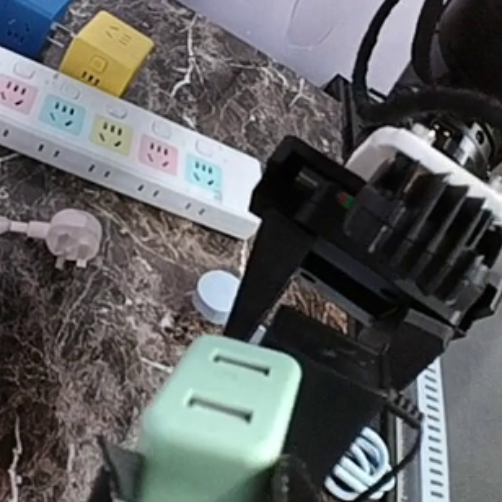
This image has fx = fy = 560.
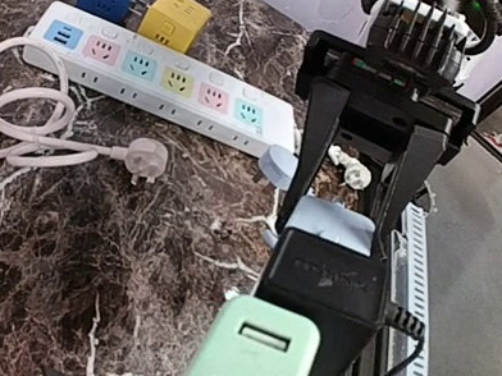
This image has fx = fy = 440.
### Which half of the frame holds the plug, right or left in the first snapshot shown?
left

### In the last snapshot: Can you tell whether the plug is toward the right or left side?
left

